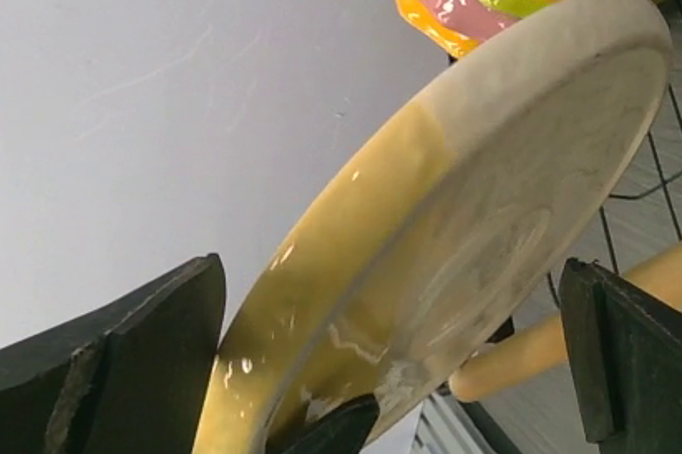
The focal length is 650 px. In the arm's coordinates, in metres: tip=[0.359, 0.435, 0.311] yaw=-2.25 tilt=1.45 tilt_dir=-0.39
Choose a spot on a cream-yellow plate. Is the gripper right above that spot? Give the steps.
Cream-yellow plate: at (473, 193)
Where the gripper would land: (395, 279)
Offset right in the image ≈ 0.015 m
Offset up in the image ≈ 0.018 m
Image right, in the arm's axes = (cos(yaw), sin(yaw)) = (cos(-2.25), sin(-2.25)) = (-0.628, -0.778)
Image up, in the arm's axes = (-sin(yaw), cos(yaw)) = (0.778, -0.628)
Move = offset right × image right + offset up × image up = 0.015 × (-0.628, -0.778) + 0.018 × (0.778, -0.628) = (0.005, -0.023) m
Goal = tip + move = (0.359, 0.435) + (0.005, -0.023) = (0.364, 0.412) m
Distance to move = √(0.005² + (-0.023)²) = 0.024 m
Lined up (within 0.02 m)? 0.024 ≥ 0.02, so no
